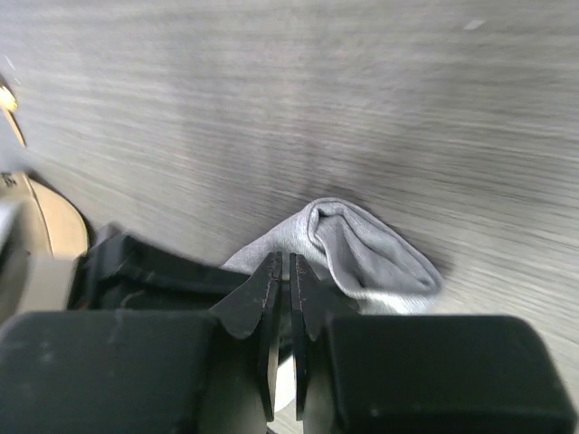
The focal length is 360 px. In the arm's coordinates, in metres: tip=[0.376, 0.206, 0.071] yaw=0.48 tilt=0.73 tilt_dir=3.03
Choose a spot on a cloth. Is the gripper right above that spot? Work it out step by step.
Cloth: pixel (346, 244)
Where the gripper would land: (340, 216)
Offset right in the image: about 0.006 m
Offset up in the image: about -0.014 m
Image right, in the arm's axes = (cos(yaw), sin(yaw)) = (cos(0.48), sin(0.48)) = (0.887, 0.462)
Image up, in the arm's axes = (-sin(yaw), cos(yaw)) = (-0.462, 0.887)
Move = offset right * image right + offset up * image up = 0.006 * (0.887, 0.462) + (-0.014) * (-0.462, 0.887) = (0.012, -0.010) m
Target = tip + move = (0.376, 0.206) + (0.012, -0.010) = (0.388, 0.196) m
Distance to move = sqrt(0.012^2 + (-0.010)^2) = 0.016 m
Lined up (within 0.02 m)? 0.016 < 0.02, so yes
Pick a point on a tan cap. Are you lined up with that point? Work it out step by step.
Tan cap: pixel (52, 226)
Where the gripper would land: (340, 216)
Offset right in the image: about -0.392 m
Offset up in the image: about -0.136 m
Image right, in the arm's axes = (cos(yaw), sin(yaw)) = (cos(0.48), sin(0.48)) = (0.887, 0.462)
Image up, in the arm's axes = (-sin(yaw), cos(yaw)) = (-0.462, 0.887)
Move = offset right * image right + offset up * image up = -0.392 * (0.887, 0.462) + (-0.136) * (-0.462, 0.887) = (-0.285, -0.302) m
Target = tip + move = (0.376, 0.206) + (-0.285, -0.302) = (0.091, -0.096) m
Distance to move = sqrt((-0.285)^2 + (-0.302)^2) = 0.415 m
Lined up (within 0.02 m)? 0.415 >= 0.02, so no
